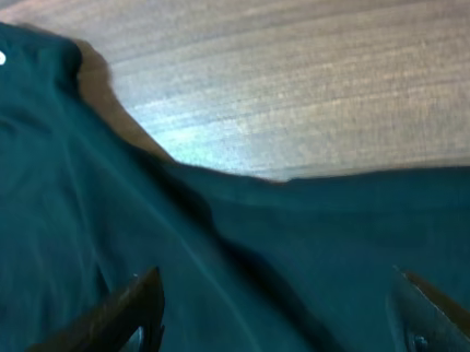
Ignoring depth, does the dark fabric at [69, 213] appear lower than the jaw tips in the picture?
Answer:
no
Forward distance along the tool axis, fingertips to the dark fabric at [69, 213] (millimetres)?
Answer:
186 mm
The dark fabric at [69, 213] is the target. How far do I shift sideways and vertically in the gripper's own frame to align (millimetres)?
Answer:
left 188 mm; down 104 mm
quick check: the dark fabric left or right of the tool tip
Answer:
left
